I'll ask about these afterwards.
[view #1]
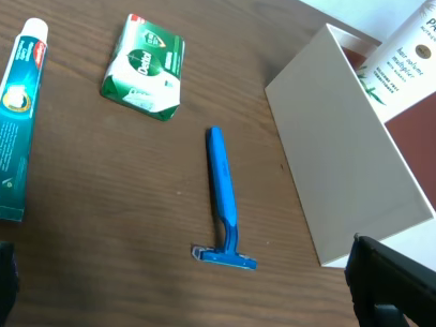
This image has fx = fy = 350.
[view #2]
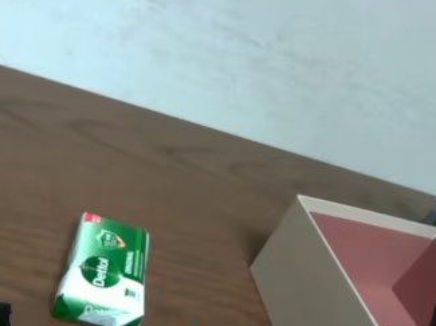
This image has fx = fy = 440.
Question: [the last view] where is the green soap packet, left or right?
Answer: Left.

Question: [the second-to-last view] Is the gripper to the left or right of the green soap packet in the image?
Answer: Right.

